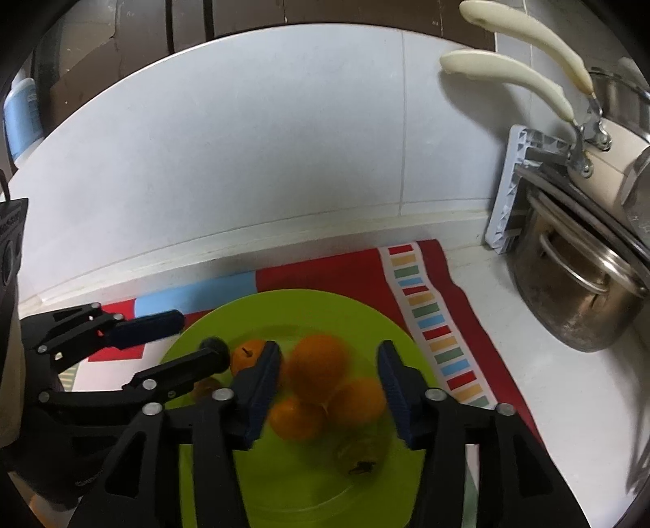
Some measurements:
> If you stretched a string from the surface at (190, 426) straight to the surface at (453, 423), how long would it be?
My estimate is 8.1 cm.
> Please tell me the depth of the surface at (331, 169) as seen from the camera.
Roughly 21.5 cm from the viewpoint.
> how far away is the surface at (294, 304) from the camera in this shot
It's roughly 21.5 cm from the lens.
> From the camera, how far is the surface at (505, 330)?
The surface at (505, 330) sits about 19.5 cm away.
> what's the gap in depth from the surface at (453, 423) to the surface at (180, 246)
17.6 cm.
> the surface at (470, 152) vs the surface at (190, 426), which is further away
The surface at (470, 152) is further.
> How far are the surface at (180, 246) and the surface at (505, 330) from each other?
Just about 33.9 cm.
